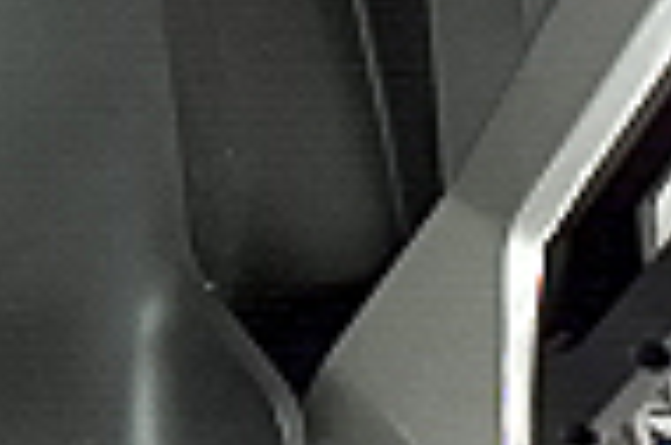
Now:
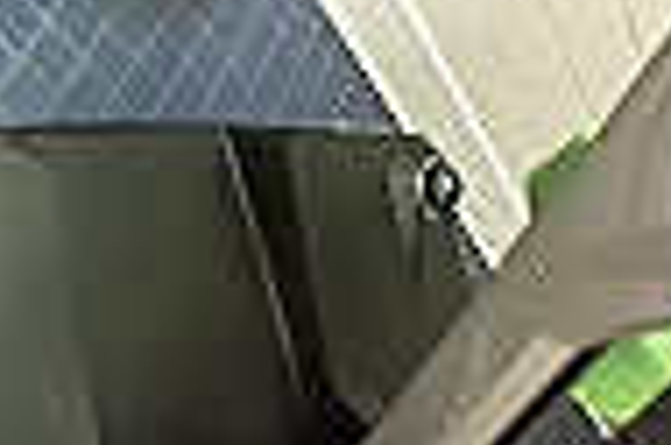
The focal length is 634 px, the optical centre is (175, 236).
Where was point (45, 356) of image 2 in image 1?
[120, 56]
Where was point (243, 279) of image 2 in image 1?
[343, 55]
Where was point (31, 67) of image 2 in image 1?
out of view
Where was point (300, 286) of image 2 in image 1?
[412, 69]
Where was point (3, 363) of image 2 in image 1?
[64, 49]
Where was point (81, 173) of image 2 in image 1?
out of view
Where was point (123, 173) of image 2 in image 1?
out of view
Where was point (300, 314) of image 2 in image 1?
[407, 106]
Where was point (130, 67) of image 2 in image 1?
out of view
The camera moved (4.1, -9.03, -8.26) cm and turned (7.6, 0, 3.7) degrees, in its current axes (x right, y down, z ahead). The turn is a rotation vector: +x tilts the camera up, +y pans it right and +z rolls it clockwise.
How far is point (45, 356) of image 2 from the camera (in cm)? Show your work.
Same point in image 1: (120, 56)
Lens distortion: small
Corrected for the turn = (120, 56) rotated by (-7.6, 0, -3.7) degrees = (113, 148)
Parallax in y = 148 − 356 = -208 px
Pixels from centre = 148 − 236 = -88 px
Depth = (focal length × move down − pixels from centre × move ahead) ÷ parallax = (634 × (-9.03) − (-88) × (-8.26)) ÷ (-208) = (-5725.02 − 726.88) ÷ (-208) = -6451.9 ÷ (-208) = 31.0 cm
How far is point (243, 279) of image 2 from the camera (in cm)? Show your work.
Same point in image 1: (343, 55)
Lens distortion: small
Corrected for the turn = (343, 55) rotated by (-7.6, 0, -3.7) degrees = (329, 133)
Parallax in y = 133 − 279 = -146 px
Pixels from centre = 133 − 236 = -103 px
Depth = (focal length × move down − pixels from centre × move ahead) ÷ parallax = (634 × (-9.03) − (-103) × (-8.26)) ÷ (-146) = (-5725.02 − 850.78) ÷ (-146) = -6575.8 ÷ (-146) = 45.0 cm
